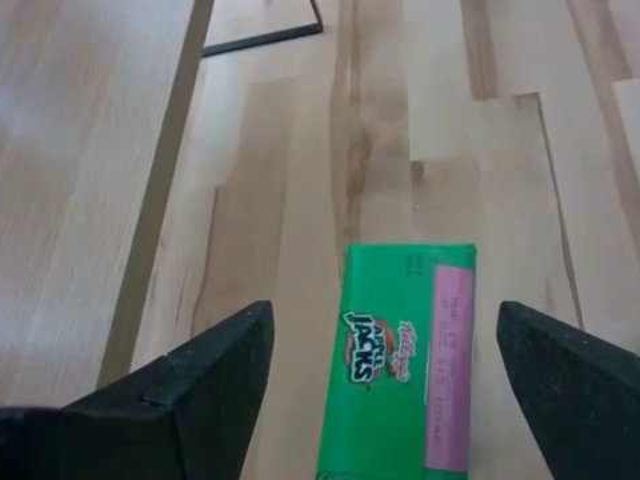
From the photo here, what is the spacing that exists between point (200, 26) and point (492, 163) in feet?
0.606

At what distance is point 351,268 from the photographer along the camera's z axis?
134mm

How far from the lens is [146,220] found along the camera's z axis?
0.141m

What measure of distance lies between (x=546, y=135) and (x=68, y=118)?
25.7cm

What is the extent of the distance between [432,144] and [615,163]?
0.358 feet

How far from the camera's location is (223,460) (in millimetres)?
77

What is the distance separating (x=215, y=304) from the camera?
0.285 meters

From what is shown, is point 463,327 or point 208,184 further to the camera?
point 208,184

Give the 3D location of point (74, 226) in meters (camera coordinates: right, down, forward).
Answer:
(-0.080, -0.005, 0.145)

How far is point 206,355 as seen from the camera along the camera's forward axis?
0.076 metres

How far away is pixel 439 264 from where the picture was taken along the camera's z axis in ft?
0.410

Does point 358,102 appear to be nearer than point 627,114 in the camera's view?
No

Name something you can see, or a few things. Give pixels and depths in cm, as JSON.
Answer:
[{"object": "flat green box", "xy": [402, 358], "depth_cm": 11.7}]

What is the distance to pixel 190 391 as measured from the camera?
0.064 metres

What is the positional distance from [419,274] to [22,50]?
7.91 inches

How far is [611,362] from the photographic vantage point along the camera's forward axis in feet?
0.227

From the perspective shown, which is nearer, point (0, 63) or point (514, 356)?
point (514, 356)

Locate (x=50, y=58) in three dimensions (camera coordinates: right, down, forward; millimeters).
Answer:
(-115, -77, 190)
